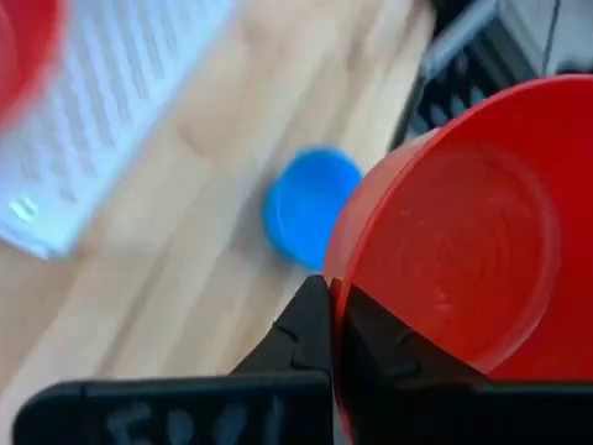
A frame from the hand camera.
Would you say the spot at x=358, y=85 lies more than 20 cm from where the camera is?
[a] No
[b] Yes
[b] Yes
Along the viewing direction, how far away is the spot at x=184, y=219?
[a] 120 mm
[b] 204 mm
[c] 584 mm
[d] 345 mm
[d] 345 mm
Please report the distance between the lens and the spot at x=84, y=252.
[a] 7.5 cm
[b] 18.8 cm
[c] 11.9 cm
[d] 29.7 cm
[d] 29.7 cm
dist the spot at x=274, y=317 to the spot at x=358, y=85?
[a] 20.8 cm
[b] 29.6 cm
[b] 29.6 cm
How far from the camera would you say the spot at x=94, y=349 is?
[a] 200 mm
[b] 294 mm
[b] 294 mm
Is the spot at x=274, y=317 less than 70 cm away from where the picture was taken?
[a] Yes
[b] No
[a] Yes
